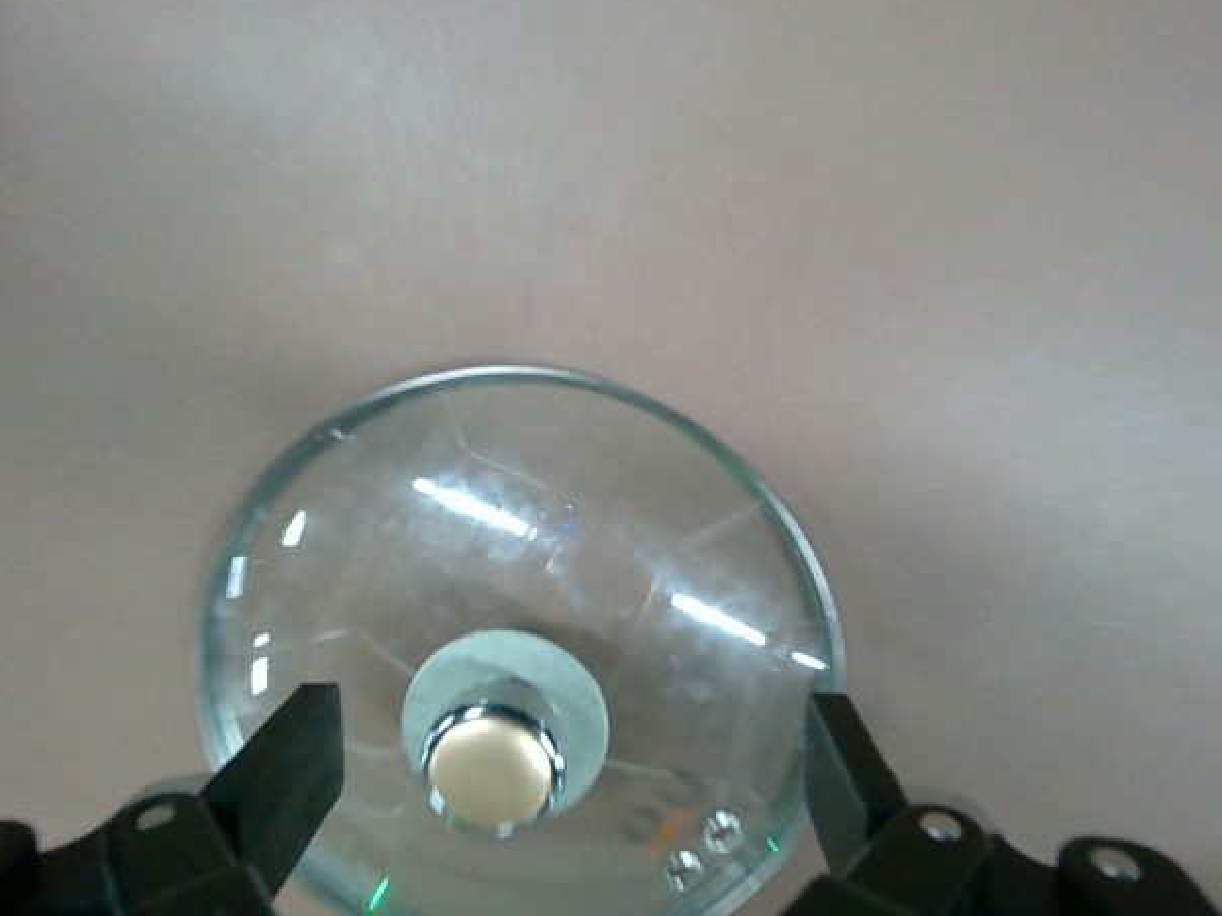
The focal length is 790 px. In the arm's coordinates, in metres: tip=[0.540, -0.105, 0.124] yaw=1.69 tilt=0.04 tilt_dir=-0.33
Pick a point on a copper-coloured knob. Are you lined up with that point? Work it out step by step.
Copper-coloured knob: pixel (492, 768)
Spot straight below the gripper: (603, 558)
Offset right in the image ≈ -0.032 m
Offset up in the image ≈ -0.049 m
Image right, in the arm's axes = (cos(yaw), sin(yaw)) = (cos(1.69), sin(1.69)) = (-0.119, 0.993)
Image up, in the arm's axes = (-sin(yaw), cos(yaw)) = (-0.993, -0.119)
Move = offset right × image right + offset up × image up = -0.032 × (-0.119, 0.993) + (-0.049) × (-0.993, -0.119) = (0.052, -0.026) m
New position = tip + move = (0.540, -0.105) + (0.052, -0.026) = (0.592, -0.131) m
Distance to move = √(0.052² + (-0.026)²) = 0.058 m
Lined up (within 0.02 m)? 0.058 ≥ 0.02, so no
